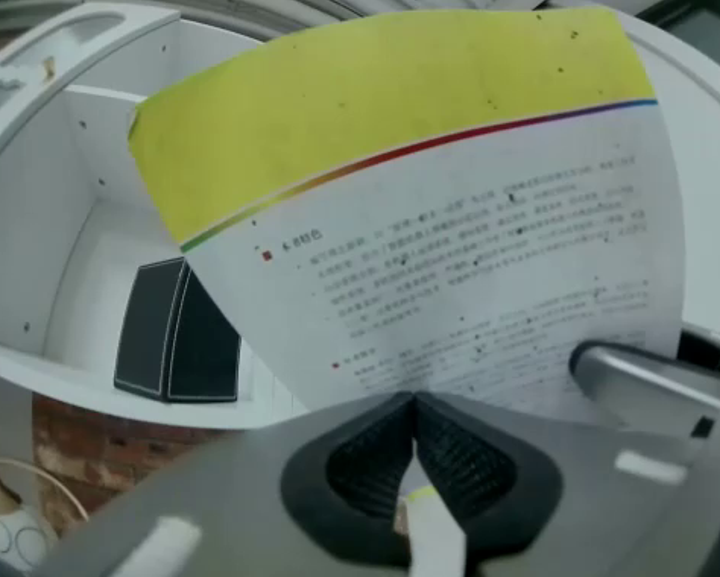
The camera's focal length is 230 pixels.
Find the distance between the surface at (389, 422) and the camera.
8.5 cm.
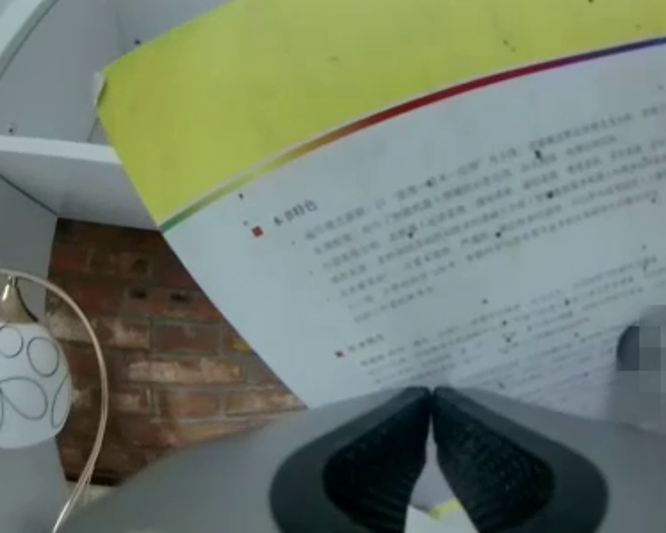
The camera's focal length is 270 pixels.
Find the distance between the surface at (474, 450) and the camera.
6.9 cm.
